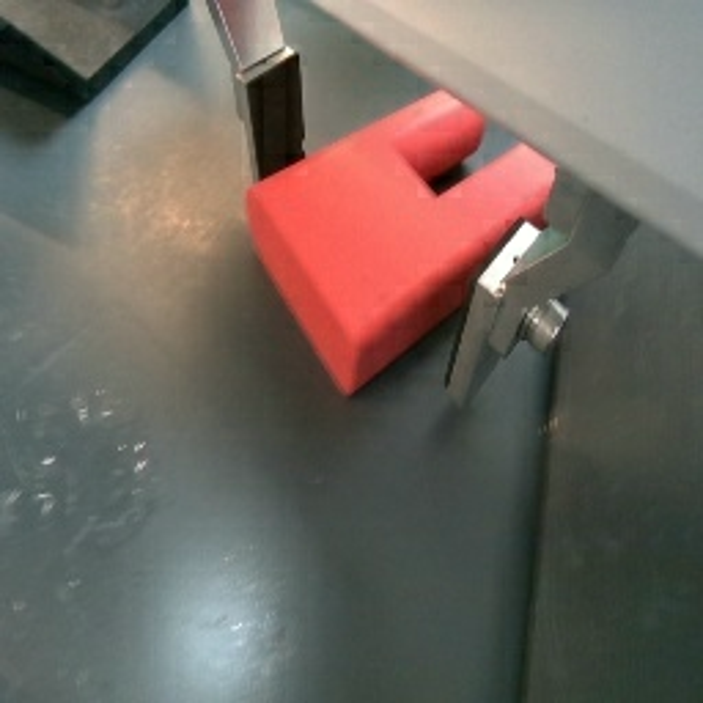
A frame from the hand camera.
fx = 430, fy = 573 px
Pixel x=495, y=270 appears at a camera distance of 111 mm.
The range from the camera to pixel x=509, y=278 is 106 mm.
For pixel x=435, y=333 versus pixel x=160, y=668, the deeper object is pixel x=435, y=333.
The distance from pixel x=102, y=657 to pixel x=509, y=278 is 120 mm.
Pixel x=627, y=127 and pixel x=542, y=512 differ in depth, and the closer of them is pixel x=627, y=127.
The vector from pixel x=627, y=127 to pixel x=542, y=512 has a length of 84 mm.
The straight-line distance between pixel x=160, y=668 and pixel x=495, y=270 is 110 mm.
